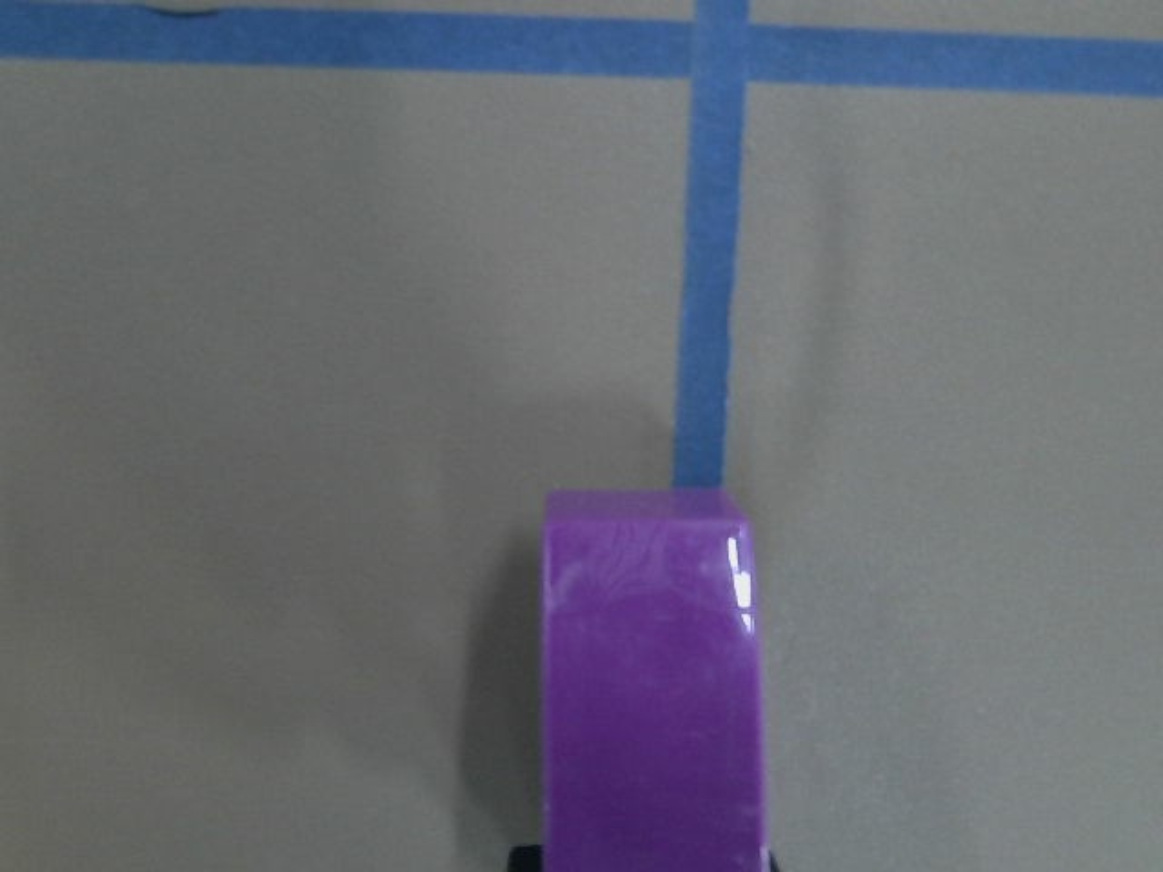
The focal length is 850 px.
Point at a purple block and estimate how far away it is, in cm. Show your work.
Pixel: (647, 607)
Edges: (545, 683), (758, 680)
Apparent size = √((758 - 545)² + (683 - 680)²) = 213 px
Real size ≈ 3.1 cm
Depth = focal length · real size / apparent size = 850 · 3.1 / 213 = 12.4 cm
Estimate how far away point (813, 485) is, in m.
0.16
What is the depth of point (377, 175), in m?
0.15
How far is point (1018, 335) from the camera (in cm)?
15.9
